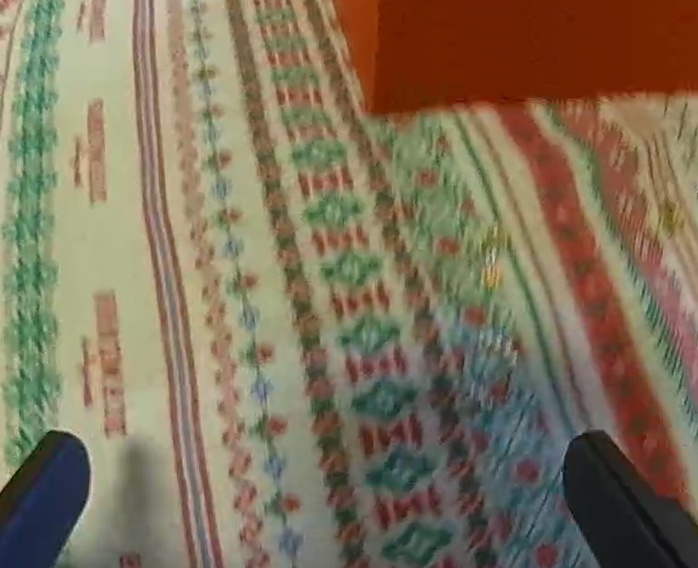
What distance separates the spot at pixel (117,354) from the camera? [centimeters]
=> It's about 14 cm away.
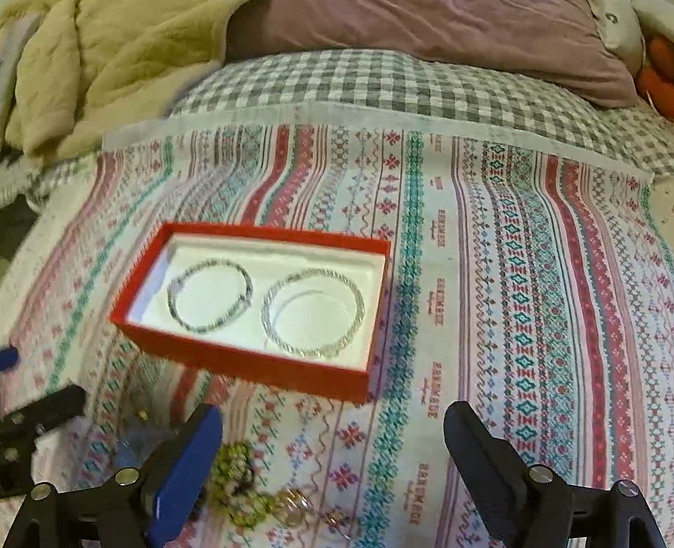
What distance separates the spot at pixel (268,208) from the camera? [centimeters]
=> It's about 31 cm away.
